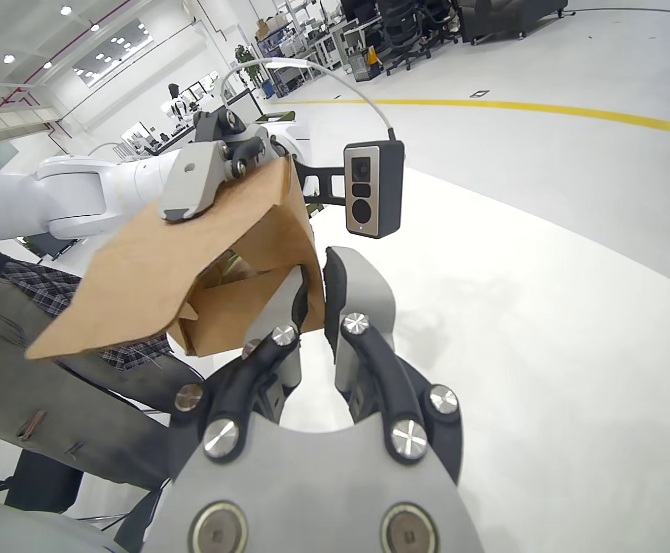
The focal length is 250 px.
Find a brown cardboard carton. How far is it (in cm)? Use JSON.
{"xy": [159, 277], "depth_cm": 8.1}
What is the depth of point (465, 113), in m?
1.961
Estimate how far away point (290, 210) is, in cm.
10.7
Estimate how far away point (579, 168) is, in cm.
111.1
